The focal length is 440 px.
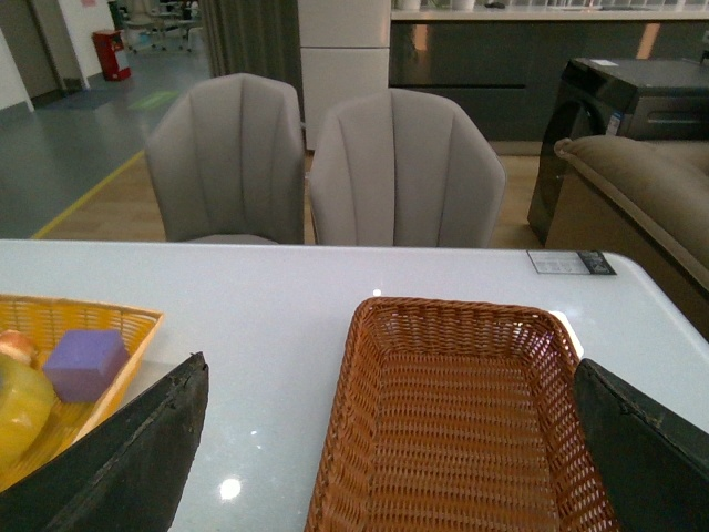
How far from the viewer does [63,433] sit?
0.464m

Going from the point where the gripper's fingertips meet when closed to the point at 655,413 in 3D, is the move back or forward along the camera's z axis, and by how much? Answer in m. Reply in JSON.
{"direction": "back", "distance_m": 0.022}

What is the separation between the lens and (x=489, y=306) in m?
0.548

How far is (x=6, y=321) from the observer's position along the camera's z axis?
1.862 ft

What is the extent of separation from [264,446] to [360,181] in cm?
72.5

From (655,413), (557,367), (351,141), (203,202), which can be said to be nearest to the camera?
(655,413)

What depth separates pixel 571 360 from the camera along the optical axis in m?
0.486

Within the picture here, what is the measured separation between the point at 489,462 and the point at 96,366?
42.6 cm

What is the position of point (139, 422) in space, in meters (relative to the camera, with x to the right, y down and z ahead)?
(-0.037, 0.026, 0.075)

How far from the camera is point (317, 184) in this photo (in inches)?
38.63

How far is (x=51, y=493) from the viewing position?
6.0 centimetres

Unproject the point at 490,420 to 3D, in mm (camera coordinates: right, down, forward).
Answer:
(149, 164, 483)

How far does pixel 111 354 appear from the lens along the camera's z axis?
498 mm

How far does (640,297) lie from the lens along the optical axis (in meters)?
0.721

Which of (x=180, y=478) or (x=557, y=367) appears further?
(x=557, y=367)

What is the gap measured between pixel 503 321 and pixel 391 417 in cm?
18.6

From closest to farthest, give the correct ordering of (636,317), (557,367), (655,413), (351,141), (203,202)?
(655,413), (557,367), (636,317), (351,141), (203,202)

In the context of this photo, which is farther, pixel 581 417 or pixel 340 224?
pixel 340 224

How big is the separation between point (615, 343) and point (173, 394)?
0.664 m

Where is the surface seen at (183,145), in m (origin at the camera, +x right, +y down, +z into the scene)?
(-0.478, -0.350, 1.224)

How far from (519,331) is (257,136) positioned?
2.936 feet

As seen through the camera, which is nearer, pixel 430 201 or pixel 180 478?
pixel 180 478

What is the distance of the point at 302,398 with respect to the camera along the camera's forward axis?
0.511m

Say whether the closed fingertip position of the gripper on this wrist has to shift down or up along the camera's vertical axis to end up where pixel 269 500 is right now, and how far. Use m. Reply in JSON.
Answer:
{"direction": "down", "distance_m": 0.192}

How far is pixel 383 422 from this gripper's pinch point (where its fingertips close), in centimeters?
40.4

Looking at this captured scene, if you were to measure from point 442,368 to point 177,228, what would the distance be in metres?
1.038

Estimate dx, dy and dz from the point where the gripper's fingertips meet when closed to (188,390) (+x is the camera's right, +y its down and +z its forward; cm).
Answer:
(-4.1, 0.1, -1.3)
